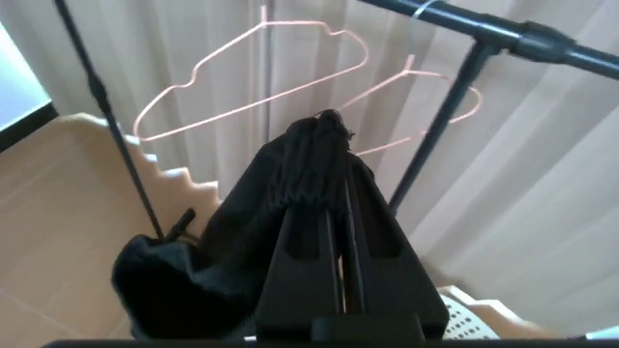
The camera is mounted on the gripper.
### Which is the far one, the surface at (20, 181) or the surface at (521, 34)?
surface at (20, 181)

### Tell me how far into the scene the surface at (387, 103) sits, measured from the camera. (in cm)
88.7

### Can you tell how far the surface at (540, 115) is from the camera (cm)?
73.2

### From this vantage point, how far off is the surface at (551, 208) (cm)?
89.5

